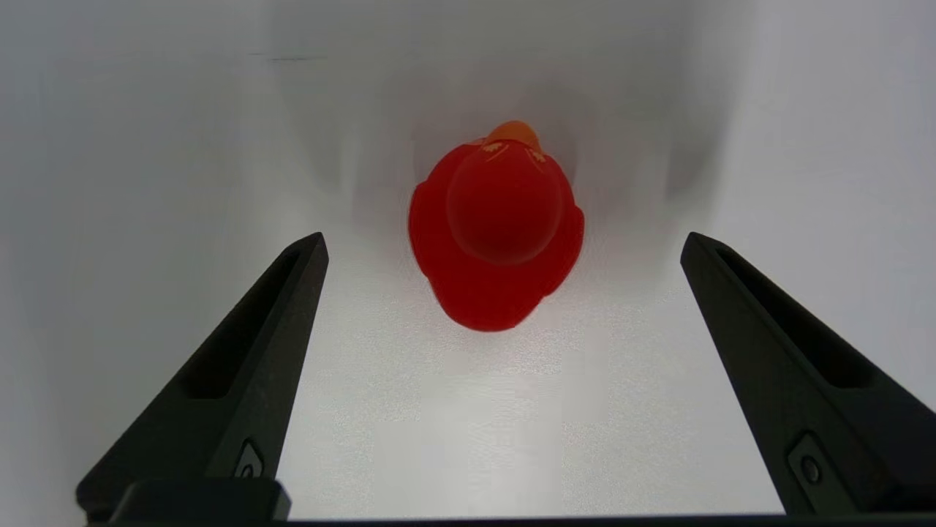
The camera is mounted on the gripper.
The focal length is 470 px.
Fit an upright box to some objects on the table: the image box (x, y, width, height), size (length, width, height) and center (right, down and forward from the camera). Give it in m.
1. red rubber duck: [409, 121, 175, 211]; [0.044, 0.043, 0.036]; [0.006, -0.008, 0.123] m

